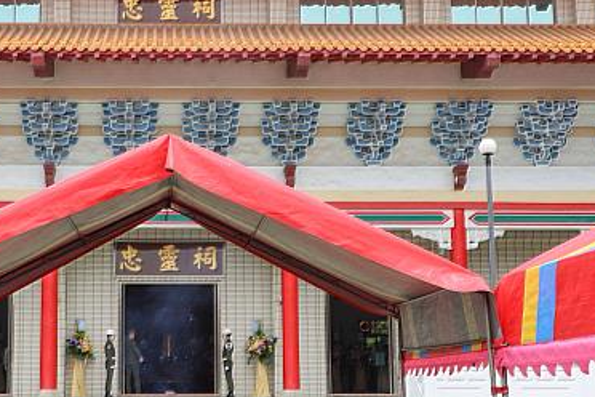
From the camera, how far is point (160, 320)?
68.1ft

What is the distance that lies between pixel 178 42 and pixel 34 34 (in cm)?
276

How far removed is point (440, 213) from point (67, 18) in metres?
7.88

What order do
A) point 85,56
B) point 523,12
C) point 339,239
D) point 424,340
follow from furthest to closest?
point 523,12 → point 85,56 → point 424,340 → point 339,239

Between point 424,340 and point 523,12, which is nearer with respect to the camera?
point 424,340

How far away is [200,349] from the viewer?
20796mm

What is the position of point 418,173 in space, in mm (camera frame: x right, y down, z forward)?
(2156, -447, 18446)

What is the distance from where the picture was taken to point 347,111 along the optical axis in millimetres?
18262

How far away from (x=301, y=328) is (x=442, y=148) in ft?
14.5

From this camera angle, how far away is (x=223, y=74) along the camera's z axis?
1797 cm

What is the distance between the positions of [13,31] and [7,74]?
974 millimetres

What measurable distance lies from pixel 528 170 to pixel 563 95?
4.86 ft

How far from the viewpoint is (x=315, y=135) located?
18.3 m

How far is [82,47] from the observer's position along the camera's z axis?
54.4 feet

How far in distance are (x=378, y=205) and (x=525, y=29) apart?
4.44 meters

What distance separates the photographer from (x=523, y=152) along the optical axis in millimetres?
18673

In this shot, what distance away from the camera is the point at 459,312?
7.21 meters

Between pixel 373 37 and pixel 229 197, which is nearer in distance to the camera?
pixel 229 197

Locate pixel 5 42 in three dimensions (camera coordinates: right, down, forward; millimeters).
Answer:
(-5033, -2703, 16853)

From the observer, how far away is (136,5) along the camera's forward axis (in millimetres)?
19368

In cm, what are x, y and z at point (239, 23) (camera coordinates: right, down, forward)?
(-113, -338, 1929)

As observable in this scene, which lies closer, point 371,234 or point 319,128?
point 371,234

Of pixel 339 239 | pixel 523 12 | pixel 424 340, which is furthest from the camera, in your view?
pixel 523 12
